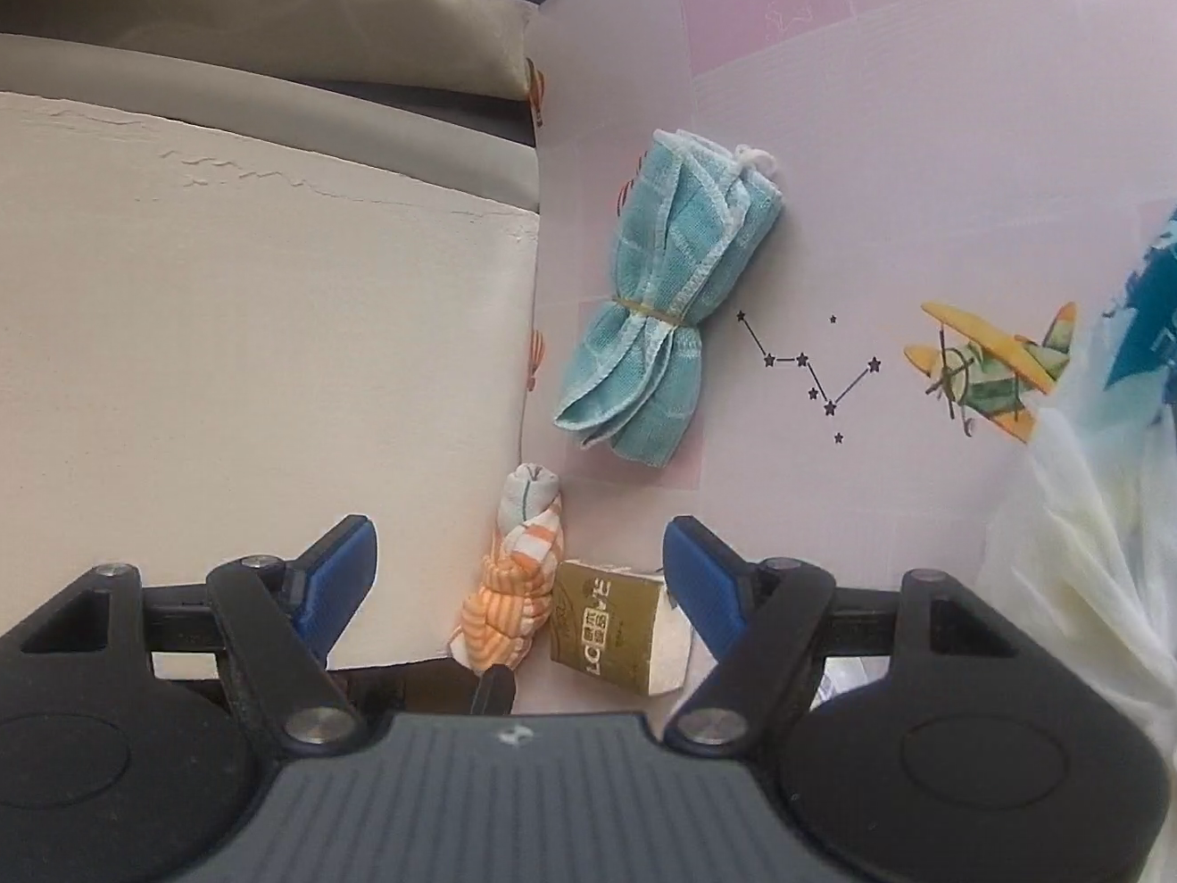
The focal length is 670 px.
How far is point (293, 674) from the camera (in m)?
0.063
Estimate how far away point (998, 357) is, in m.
0.184
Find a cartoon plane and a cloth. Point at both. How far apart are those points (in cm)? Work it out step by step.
Cartoon plane: at (984, 374), depth ≈ 18.8 cm
Cloth: at (701, 205), depth ≈ 26.4 cm
Difference in the image plane ≈ 11.0 cm
Depth difference = 26.4 − 18.8 = 7.6 cm
Straight-line distance = √(difference in the image plane² + depth difference²) = √(11.0² + 7.6²) = 13.4 cm
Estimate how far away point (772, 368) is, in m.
0.264
